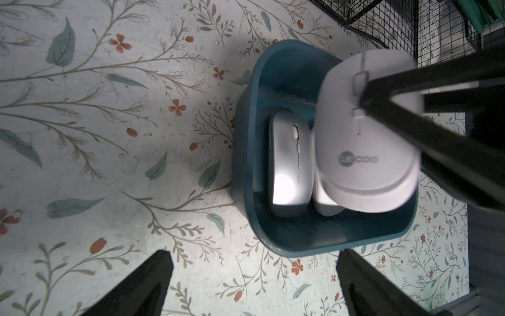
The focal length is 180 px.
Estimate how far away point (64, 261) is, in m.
0.125
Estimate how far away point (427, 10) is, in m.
0.409
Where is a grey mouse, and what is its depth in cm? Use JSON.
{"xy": [290, 137], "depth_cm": 18.7}
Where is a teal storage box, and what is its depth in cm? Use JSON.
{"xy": [292, 67], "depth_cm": 17.0}
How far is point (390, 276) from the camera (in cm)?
30.4
